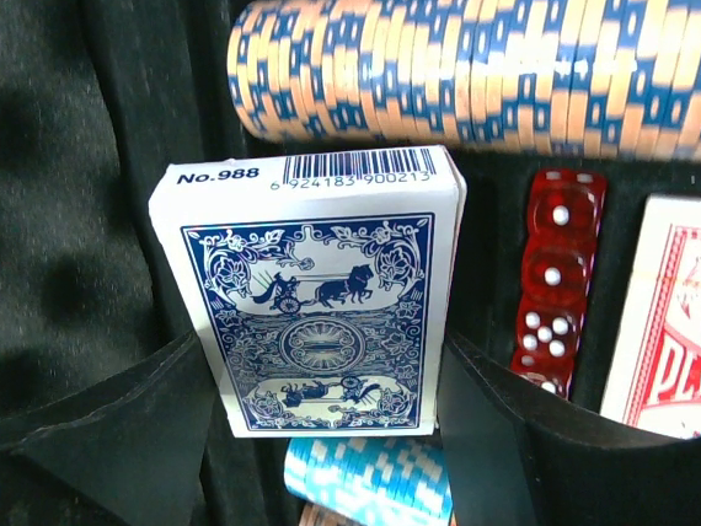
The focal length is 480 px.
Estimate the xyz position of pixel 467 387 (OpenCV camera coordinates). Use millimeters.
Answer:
(25, 26, 100)

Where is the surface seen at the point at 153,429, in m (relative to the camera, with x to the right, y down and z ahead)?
(-0.038, 0.032, 0.091)

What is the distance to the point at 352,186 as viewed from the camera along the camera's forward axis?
101 millimetres

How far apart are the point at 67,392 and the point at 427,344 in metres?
0.128

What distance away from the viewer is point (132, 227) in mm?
162

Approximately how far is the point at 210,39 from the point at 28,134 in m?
0.059

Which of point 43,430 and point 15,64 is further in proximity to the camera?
point 15,64

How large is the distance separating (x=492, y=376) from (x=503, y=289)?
49 millimetres

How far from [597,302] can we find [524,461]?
8.1cm

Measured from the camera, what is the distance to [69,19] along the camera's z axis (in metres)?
0.135

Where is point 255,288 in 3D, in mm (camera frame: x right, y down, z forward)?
(-22, 6, 113)

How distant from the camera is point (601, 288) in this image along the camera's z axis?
13.2cm

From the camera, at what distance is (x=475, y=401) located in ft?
0.310

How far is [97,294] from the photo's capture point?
16.2cm

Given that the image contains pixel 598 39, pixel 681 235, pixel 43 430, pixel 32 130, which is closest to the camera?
pixel 43 430

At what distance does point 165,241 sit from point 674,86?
10.4cm

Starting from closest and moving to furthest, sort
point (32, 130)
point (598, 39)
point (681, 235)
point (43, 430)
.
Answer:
1. point (43, 430)
2. point (598, 39)
3. point (681, 235)
4. point (32, 130)

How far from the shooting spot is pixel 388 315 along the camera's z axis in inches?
4.68

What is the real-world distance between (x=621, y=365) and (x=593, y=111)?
72 millimetres

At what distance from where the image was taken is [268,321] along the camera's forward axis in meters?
0.120

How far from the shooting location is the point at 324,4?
0.122 metres

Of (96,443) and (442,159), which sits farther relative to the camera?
(442,159)
